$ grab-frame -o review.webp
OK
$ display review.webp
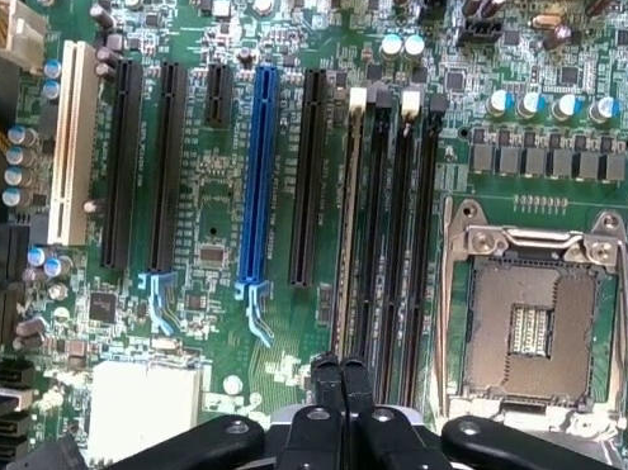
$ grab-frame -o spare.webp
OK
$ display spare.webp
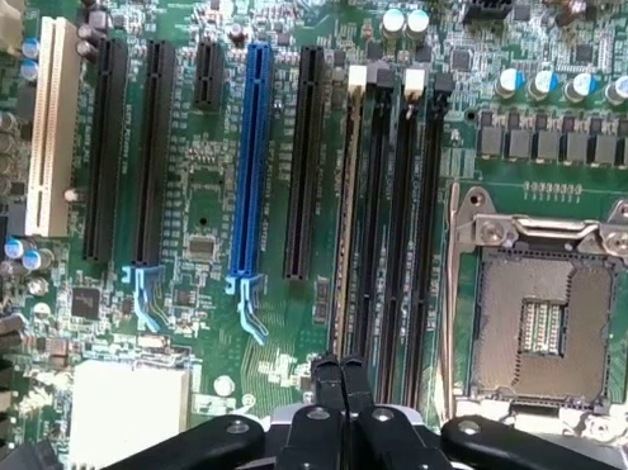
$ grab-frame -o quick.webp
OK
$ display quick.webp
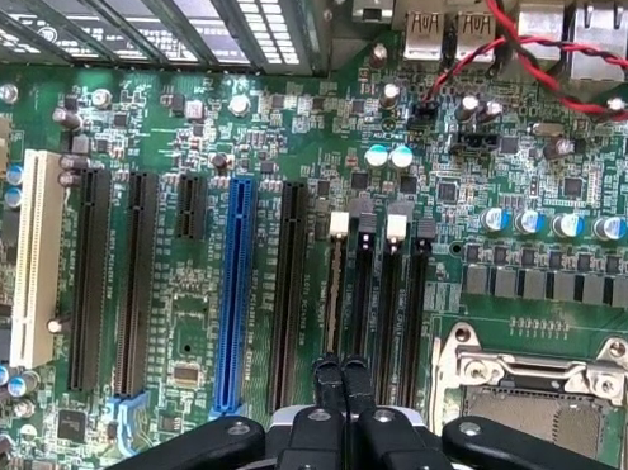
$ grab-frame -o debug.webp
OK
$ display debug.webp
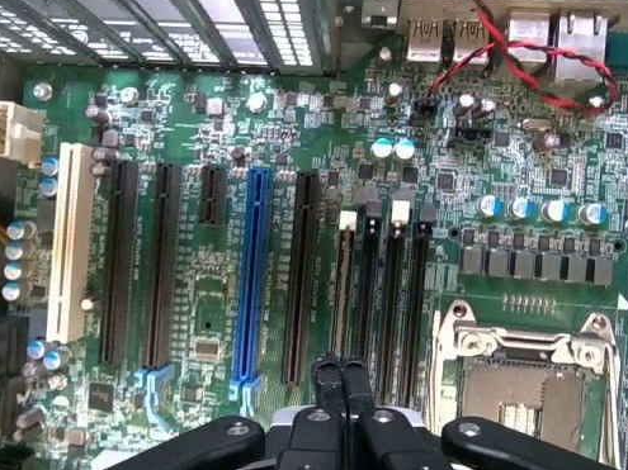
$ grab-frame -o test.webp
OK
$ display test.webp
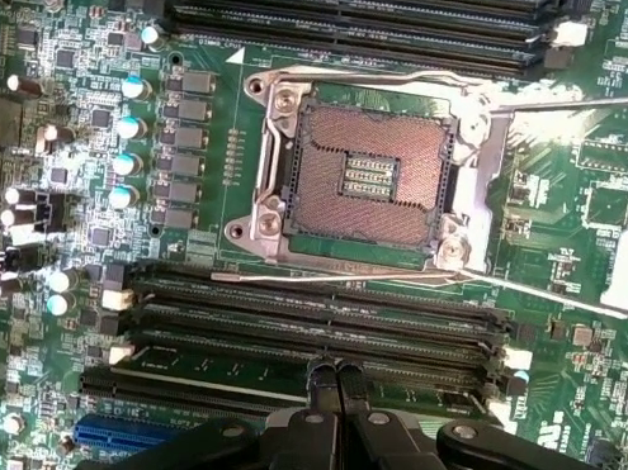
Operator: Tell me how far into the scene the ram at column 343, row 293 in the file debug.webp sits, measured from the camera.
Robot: 8.0 inches
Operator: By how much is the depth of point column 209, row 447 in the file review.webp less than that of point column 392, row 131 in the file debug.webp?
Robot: 4.7 inches
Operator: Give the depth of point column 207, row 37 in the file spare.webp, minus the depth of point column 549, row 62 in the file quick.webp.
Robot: 1.4 inches
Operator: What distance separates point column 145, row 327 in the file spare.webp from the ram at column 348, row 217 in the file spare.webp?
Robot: 3.7 inches
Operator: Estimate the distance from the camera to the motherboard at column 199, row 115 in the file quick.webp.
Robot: 7.8 inches
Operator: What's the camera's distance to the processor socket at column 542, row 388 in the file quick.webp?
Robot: 7.4 inches
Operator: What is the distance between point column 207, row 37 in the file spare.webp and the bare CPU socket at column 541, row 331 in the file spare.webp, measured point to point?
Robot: 6.9 inches
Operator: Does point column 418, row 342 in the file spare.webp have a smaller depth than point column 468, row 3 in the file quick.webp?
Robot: no
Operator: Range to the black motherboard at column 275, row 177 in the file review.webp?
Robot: 8.4 inches
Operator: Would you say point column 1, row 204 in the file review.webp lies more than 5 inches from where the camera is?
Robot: yes
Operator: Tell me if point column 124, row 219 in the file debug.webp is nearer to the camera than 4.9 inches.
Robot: no
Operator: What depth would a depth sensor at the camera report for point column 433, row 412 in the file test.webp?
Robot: 7.0 inches
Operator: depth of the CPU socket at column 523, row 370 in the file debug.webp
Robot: 8.2 inches
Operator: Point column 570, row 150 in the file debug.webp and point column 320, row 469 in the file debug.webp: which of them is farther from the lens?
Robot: point column 570, row 150 in the file debug.webp
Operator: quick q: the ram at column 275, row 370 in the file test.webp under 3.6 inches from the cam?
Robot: no
